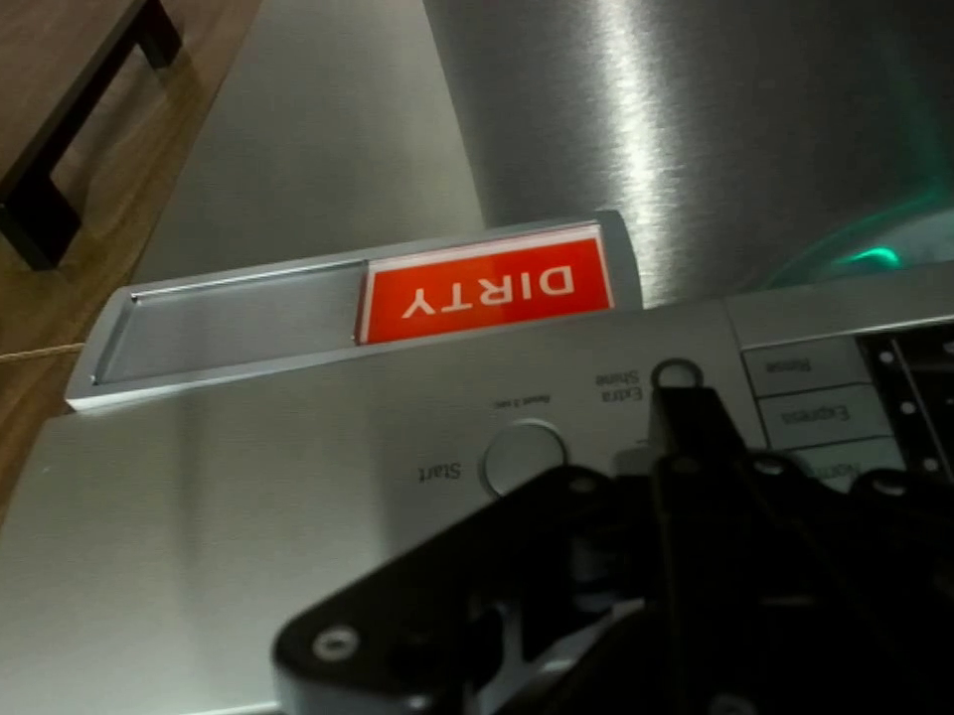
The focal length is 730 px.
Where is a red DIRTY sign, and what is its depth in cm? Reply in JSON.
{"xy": [487, 288], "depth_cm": 23.2}
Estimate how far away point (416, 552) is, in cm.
10.2
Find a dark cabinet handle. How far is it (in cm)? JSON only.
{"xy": [58, 134], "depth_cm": 33.0}
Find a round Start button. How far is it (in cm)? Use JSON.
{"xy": [526, 457], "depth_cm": 18.2}
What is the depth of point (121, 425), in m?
0.21
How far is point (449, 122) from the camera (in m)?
0.32
